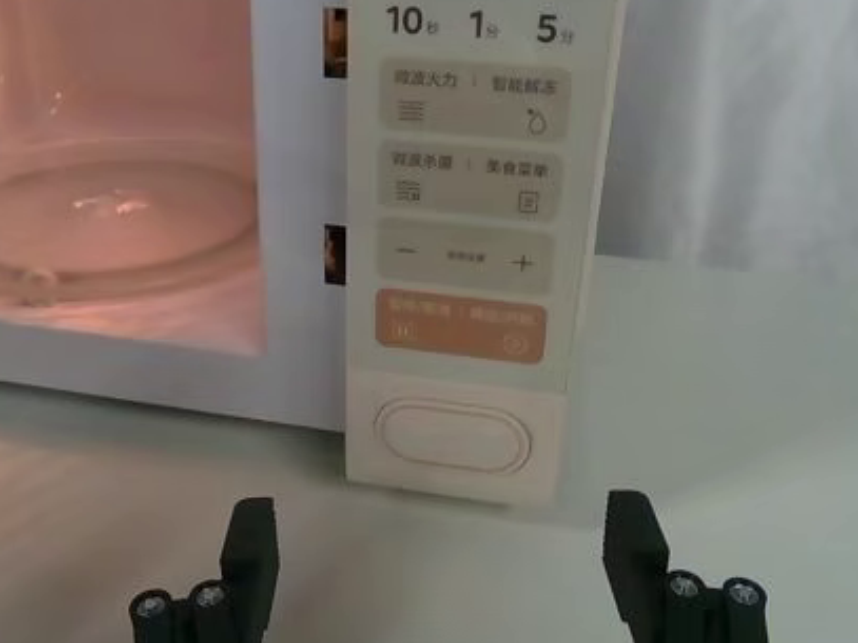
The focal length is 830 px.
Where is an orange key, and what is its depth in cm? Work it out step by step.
Pixel: (460, 327)
Edge pixels: (376, 315), (545, 336)
Size in pixels = √((545 − 376)² + (336 − 315)²) = 170 px
Real size ≈ 5.9 cm
Depth = focal length × real size / size in pixels = 830 × 5.9 / 170 = 28.8 cm
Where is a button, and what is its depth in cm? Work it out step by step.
Pixel: (452, 441)
Edge pixels: (377, 428), (530, 445)
Size in pixels = √((530 − 377)² + (445 − 428)²) = 154 px
Real size ≈ 5.6 cm
Depth = focal length × real size / size in pixels = 830 × 5.6 / 154 = 30.2 cm
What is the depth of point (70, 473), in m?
0.34
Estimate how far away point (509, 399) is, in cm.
29.3
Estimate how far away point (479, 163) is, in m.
0.26
